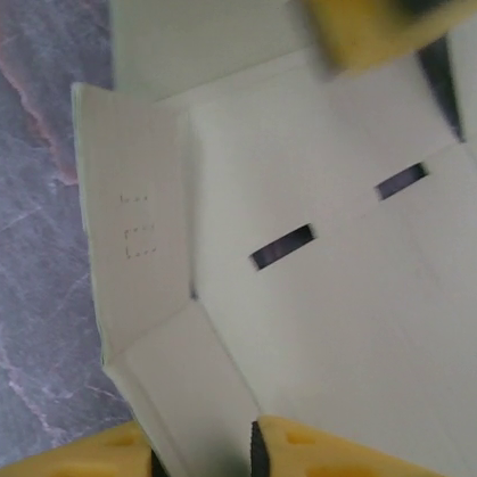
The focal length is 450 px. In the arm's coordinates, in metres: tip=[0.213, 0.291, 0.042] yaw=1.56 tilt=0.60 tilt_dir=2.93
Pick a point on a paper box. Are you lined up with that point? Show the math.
Paper box: at (406, 330)
Going straight down, the gripper lands at: (212, 436)
Error right in the image ≈ 0.058 m
Error up in the image ≈ 0.023 m
Image right, in the arm's axes = (cos(yaw), sin(yaw)) = (cos(1.56), sin(1.56)) = (0.011, 1.000)
Image up, in the arm's axes = (-sin(yaw), cos(yaw)) = (-1.000, 0.011)
Move = error right × image right + error up × image up = 0.058 × (0.011, 1.000) + 0.023 × (-1.000, 0.011) = (-0.022, 0.058) m
Goal = tip + move = (0.213, 0.291) + (-0.022, 0.058) = (0.191, 0.349) m
Distance to move = √((-0.022)² + 0.058²) = 0.062 m
Lined up (within 0.02 m)? 0.062 ≥ 0.02, so no
